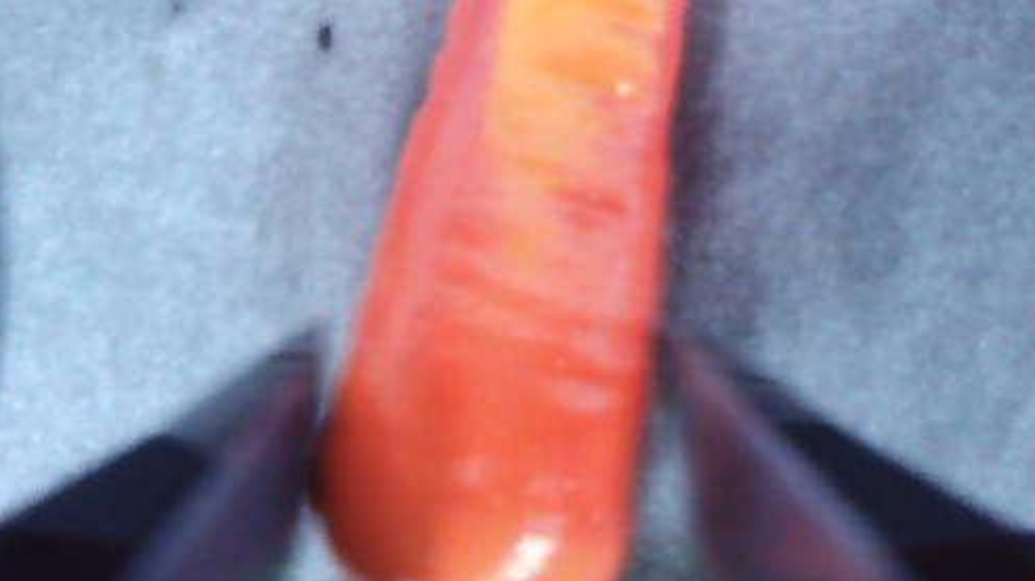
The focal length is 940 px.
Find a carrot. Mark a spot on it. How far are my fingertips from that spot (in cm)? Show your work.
Where the fingertips would meet: pixel (501, 347), depth ≈ 13.4 cm
Carrot: pixel (492, 397), depth ≈ 10.6 cm
Forward = object depth - fingertip depth = 10.6 - 13.4 = -2.8 cm
Right of the fingertips ≈ -0.1 cm
Down from the fingertips ≈ 0.0 cm
Straight-line distance = √(forward² + right² + down²) = √((-2.8)² + (-0.1)² + 0.0²) = 2.8 cm
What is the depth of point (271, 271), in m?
0.151
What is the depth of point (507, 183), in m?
0.113
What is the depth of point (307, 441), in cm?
12.0
